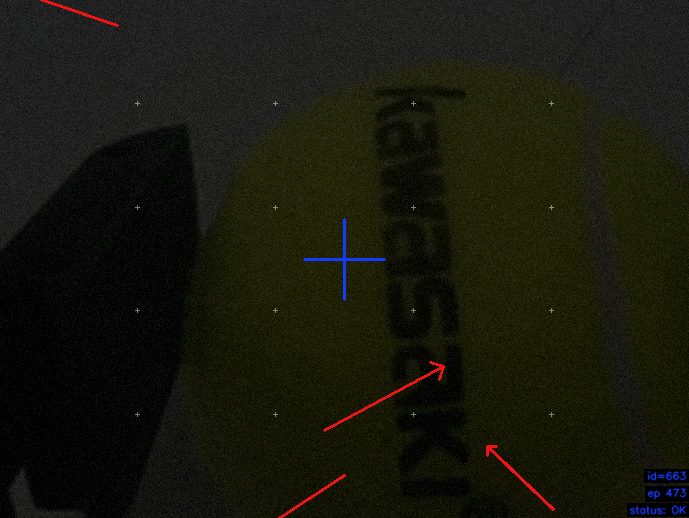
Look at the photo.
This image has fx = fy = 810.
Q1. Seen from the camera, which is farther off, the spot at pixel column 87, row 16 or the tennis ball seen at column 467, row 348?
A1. spot at pixel column 87, row 16

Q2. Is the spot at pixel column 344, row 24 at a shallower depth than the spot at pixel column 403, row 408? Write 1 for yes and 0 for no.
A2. 0

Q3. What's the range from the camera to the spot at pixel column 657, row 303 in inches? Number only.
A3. 2.6

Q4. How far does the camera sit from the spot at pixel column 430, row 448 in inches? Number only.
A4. 2.5

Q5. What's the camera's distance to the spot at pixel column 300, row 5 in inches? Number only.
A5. 5.5

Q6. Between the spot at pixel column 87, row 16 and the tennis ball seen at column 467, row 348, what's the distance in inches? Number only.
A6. 4.0

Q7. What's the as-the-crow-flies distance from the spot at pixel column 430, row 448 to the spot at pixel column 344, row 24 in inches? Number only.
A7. 3.8

